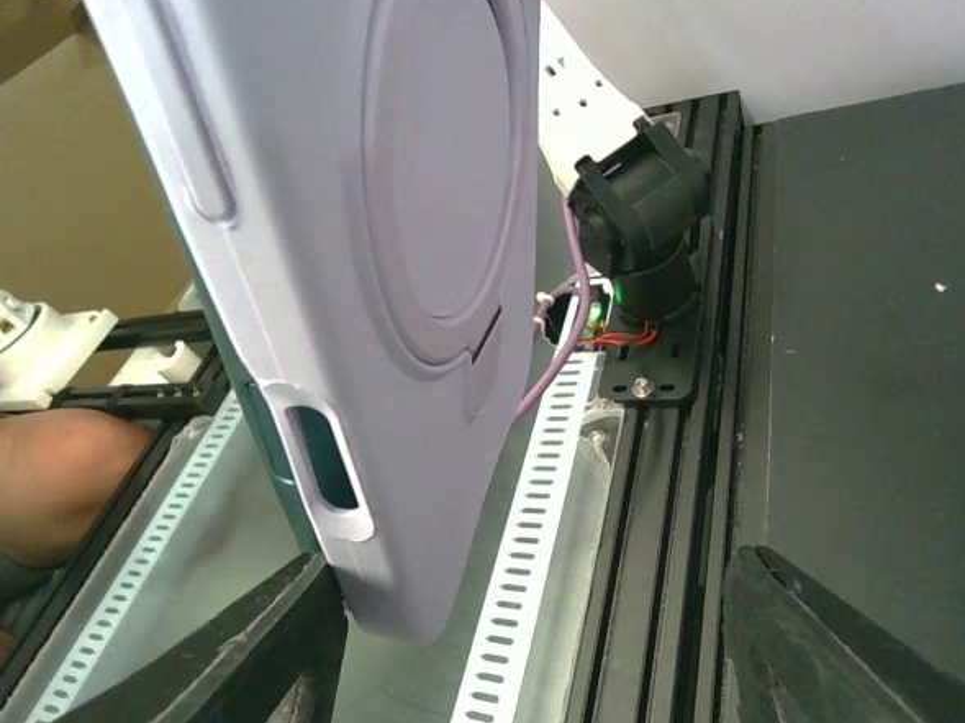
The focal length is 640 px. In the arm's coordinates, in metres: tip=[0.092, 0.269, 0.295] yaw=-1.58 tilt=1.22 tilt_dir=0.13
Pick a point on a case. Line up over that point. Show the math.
Case: pixel (336, 115)
Where the gripper would land: (536, 582)
Error right in the image ≈ 0.006 m (as if seen from straight overhead; perspective puts the point's pixel left of the landing spot)
Error up in the image ≈ 0.014 m
Image right, in the arm's axes = (cos(yaw), sin(yaw)) = (cos(-1.58), sin(-1.58)) = (-0.009, -1.000)
Image up, in the arm's axes = (-sin(yaw), cos(yaw)) = (1.000, -0.009)
Move = error right · image right + error up · image up = 0.006 · (-0.009, -1.000) + 0.014 · (1.000, -0.009) = (0.014, -0.006) m
Target = tip + move = (0.092, 0.269) + (0.014, -0.006) = (0.106, 0.263) m
Length of the move = √(0.014² + (-0.006)²) = 0.015 m
Lined up before the move (within 0.02 m)? 0.015 < 0.02, so yes
